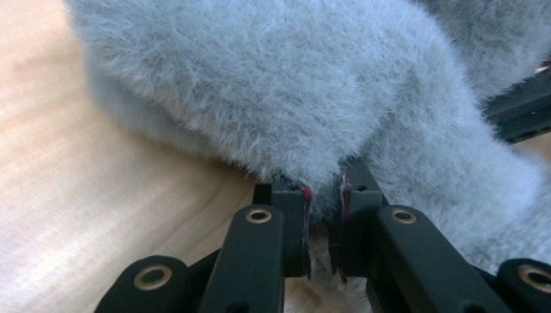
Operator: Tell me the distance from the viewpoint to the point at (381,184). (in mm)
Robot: 96 mm
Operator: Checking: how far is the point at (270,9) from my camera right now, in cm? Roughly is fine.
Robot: 8 cm
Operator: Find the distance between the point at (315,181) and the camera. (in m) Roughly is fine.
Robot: 0.09 m
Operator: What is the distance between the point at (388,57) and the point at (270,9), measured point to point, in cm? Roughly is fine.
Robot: 3 cm
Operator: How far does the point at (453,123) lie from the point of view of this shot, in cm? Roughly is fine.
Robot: 9 cm
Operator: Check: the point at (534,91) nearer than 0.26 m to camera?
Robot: Yes
